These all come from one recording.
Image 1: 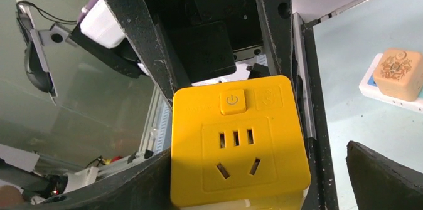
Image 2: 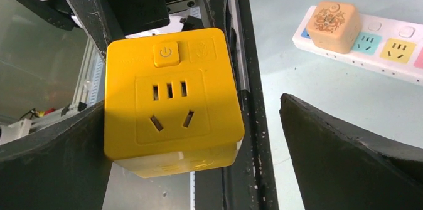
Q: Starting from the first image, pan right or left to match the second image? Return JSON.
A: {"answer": "right"}
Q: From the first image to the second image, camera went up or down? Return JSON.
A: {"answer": "down"}
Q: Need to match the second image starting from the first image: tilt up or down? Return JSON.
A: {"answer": "down"}
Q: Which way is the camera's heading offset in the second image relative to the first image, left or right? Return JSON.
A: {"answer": "right"}
